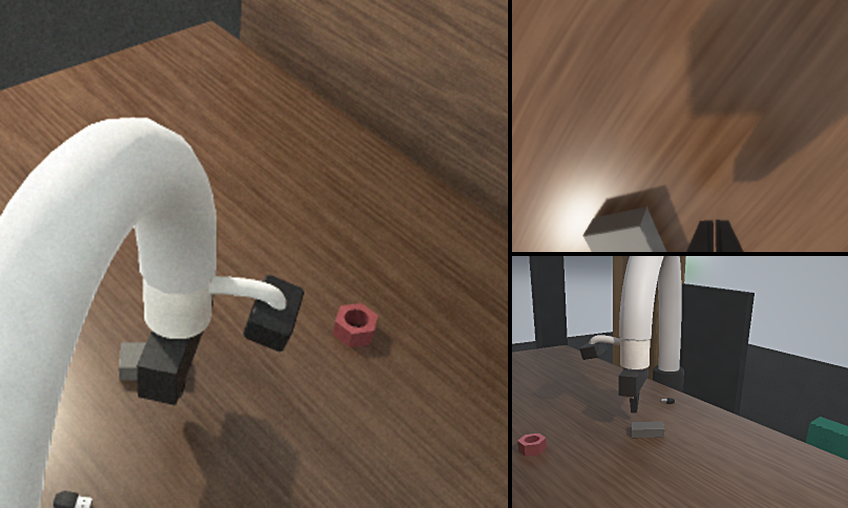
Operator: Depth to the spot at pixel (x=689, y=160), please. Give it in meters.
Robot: About 0.143 m
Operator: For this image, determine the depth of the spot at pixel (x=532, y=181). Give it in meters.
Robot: About 0.155 m
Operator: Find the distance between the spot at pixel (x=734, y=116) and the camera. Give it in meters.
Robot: About 0.136 m
